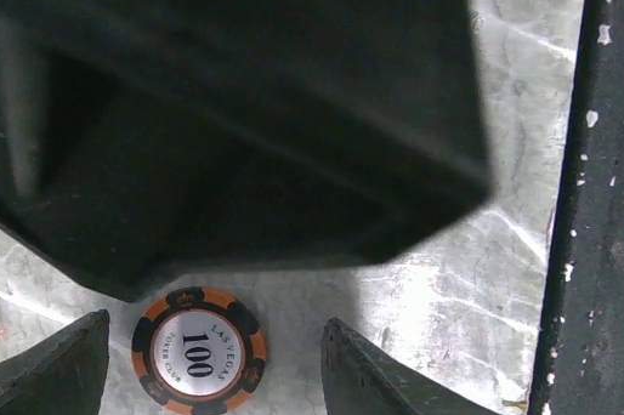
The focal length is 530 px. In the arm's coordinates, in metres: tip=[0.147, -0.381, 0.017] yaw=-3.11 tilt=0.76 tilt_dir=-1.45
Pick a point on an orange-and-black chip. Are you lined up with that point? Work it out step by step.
Orange-and-black chip: pixel (198, 351)
Going straight down, the gripper lands at: (216, 322)
Gap right in the picture ≈ -0.005 m
Gap up in the picture ≈ -0.009 m
Picture right, in the arm's axes = (cos(yaw), sin(yaw)) = (cos(-3.11), sin(-3.11)) = (-1.000, -0.032)
Picture up, in the arm's axes = (-sin(yaw), cos(yaw)) = (0.032, -1.000)
Move = gap right × picture right + gap up × picture up = -0.005 × (-1.000, -0.032) + (-0.009) × (0.032, -1.000) = (0.005, 0.009) m
Goal = tip + move = (0.147, -0.381) + (0.005, 0.009) = (0.152, -0.372) m
Length of the move = √(0.005² + 0.009²) = 0.010 m
Lined up (within 0.02 m)? 0.010 < 0.02, so yes
